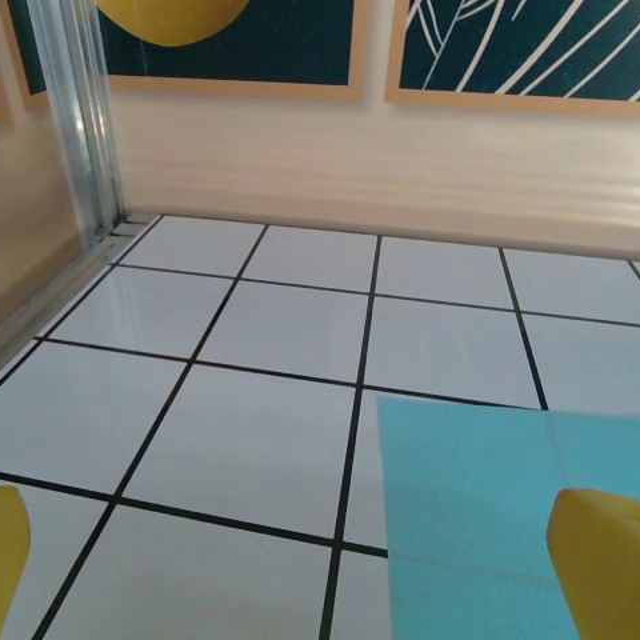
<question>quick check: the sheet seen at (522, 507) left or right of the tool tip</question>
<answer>right</answer>
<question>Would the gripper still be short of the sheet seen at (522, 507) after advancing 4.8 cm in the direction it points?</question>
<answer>yes</answer>
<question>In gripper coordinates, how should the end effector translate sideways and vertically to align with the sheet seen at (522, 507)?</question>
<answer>10.6 cm to the right / 10.4 cm down</answer>
